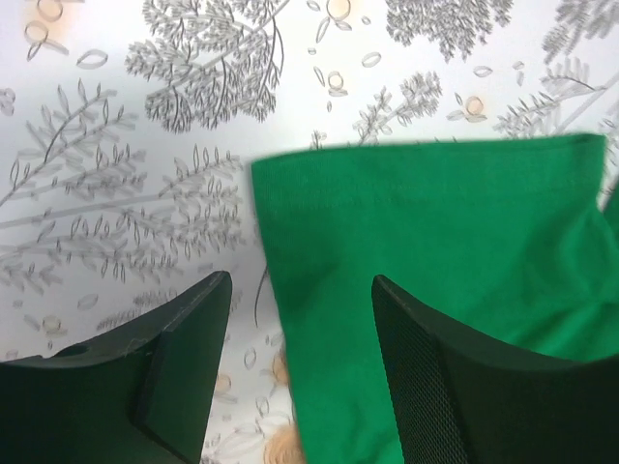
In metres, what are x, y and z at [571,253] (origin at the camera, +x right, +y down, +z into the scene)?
(0.144, 0.010, 0.200)

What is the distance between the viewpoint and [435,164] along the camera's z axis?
0.165 metres

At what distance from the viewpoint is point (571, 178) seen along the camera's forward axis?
0.185 metres

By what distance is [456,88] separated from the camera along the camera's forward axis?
159mm

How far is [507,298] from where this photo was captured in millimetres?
200

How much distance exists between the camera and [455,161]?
16.7 centimetres

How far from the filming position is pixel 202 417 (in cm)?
11.3

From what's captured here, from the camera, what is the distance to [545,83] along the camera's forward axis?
0.551 ft

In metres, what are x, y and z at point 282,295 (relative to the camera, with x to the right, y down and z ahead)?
(-0.008, 0.027, 0.169)

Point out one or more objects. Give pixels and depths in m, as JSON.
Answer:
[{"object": "green hem", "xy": [426, 243], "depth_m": 0.177}]

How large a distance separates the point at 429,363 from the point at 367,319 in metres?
0.103

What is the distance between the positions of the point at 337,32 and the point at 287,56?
0.021m

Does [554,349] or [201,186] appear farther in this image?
[554,349]

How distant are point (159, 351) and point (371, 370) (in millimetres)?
140

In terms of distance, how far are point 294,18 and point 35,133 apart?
98mm

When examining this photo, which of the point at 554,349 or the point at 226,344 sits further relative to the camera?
the point at 554,349

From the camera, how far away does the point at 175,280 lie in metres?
0.155

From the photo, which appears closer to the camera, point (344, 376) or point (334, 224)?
point (334, 224)
